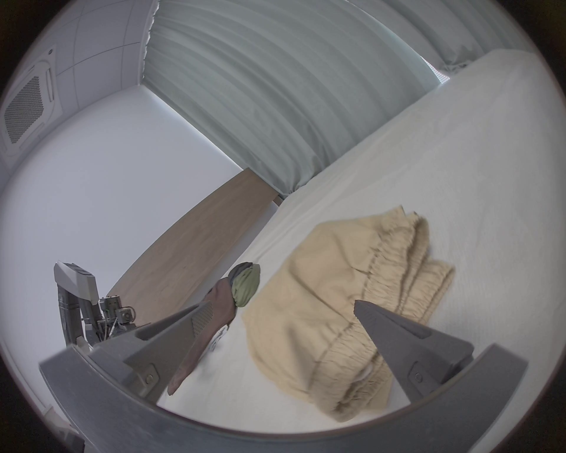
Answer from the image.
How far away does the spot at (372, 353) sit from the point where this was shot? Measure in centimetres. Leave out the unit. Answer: 8.9
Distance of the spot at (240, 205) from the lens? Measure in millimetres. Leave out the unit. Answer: 1169
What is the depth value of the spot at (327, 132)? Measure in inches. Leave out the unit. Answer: 34.2
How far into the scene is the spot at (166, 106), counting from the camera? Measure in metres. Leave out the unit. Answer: 1.176
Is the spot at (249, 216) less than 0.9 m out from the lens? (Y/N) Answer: N.
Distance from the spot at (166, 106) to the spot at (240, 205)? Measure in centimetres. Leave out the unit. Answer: 153.4
